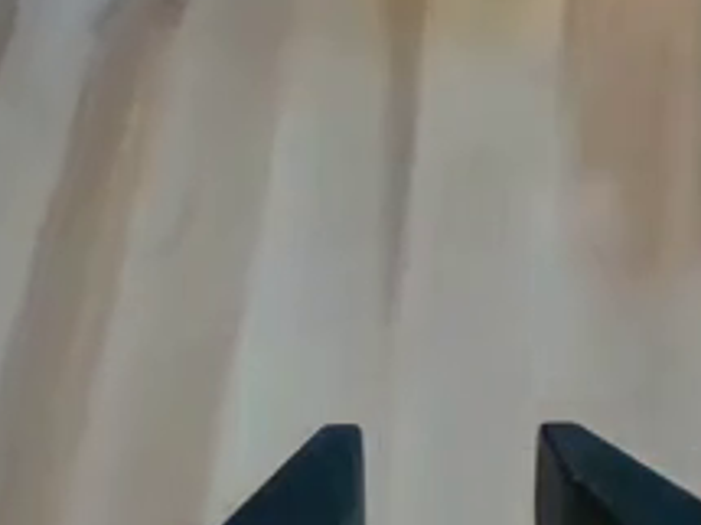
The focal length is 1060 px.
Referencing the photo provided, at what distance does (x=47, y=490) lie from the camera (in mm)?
294

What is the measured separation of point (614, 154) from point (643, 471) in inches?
8.29

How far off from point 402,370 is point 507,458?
38 millimetres

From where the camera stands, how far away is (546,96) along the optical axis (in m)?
0.311

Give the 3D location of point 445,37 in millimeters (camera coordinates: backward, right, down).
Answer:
(-335, 30, -70)

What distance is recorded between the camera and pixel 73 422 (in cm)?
30.3

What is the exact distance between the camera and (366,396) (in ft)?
0.912

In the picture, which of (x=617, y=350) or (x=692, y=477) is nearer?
(x=692, y=477)

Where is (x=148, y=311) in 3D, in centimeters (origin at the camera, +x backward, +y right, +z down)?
(-31.5, -5.9, 1.5)

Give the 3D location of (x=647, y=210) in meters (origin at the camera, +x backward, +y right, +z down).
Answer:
(-0.280, 0.078, -0.014)

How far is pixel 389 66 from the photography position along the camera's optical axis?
337 mm

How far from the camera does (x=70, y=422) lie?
304 mm

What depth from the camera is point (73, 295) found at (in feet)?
1.078

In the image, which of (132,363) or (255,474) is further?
(132,363)

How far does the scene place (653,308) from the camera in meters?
0.265

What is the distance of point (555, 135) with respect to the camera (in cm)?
30.3

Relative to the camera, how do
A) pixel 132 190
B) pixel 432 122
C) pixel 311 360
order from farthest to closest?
pixel 132 190 → pixel 432 122 → pixel 311 360

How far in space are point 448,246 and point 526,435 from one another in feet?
0.199

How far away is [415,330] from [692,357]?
0.071 m

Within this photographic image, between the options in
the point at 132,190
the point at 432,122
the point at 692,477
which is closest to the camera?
the point at 692,477

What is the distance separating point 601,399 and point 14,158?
220 millimetres

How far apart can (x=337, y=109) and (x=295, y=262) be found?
0.055 metres
